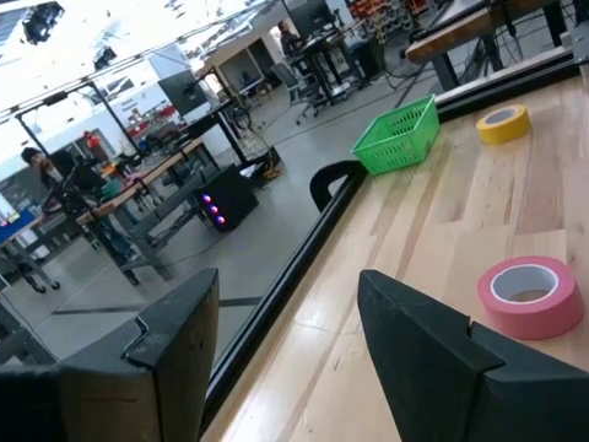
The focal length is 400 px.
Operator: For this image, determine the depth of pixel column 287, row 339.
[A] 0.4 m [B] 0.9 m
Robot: [A]
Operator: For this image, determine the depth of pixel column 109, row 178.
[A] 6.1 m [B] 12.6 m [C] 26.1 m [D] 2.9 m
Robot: [D]
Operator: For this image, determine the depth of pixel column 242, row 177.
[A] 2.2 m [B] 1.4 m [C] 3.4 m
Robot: [C]
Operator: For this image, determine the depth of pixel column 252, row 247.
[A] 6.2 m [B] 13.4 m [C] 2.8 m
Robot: [C]
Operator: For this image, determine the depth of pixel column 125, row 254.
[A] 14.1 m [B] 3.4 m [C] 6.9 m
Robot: [B]
